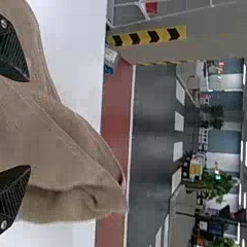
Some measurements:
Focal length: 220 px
<question>Checking: how far is the point at [148, 46] from my camera right now in centimetres? A rough figure will do. Spell it out.</question>
<answer>Two hundred thirty-four centimetres.</answer>
<question>Checking: how far is the point at [171, 90] from my camera right now in centimetres? A rough figure will do. Spell it out.</question>
<answer>Six hundred three centimetres.</answer>
<question>Checking: how far is the point at [115, 142] from my camera right now in centimetres? A rough figure will do. Spell it out.</question>
<answer>Two hundred ninety-five centimetres.</answer>
